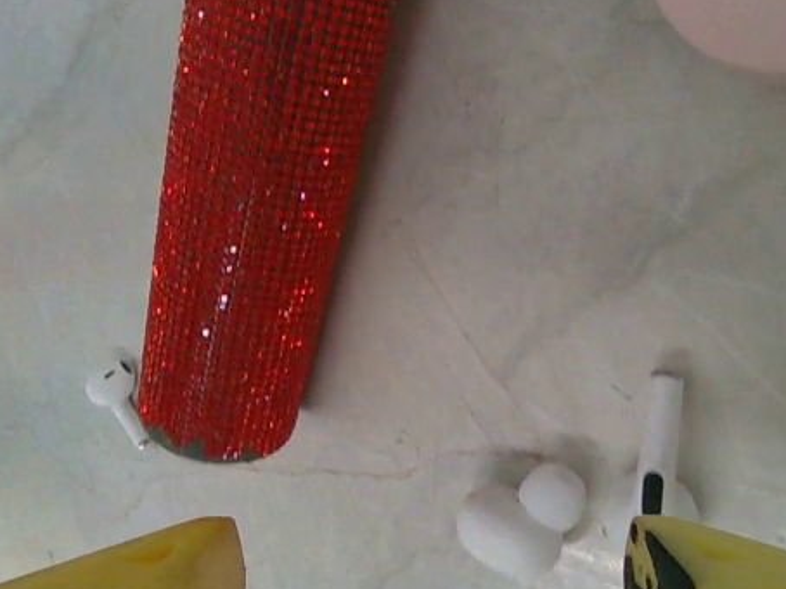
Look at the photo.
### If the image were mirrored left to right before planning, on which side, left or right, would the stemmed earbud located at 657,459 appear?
Left.

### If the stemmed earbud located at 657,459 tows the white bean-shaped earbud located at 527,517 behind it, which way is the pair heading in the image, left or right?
Right.

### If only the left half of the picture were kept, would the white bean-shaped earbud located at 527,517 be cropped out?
Yes.

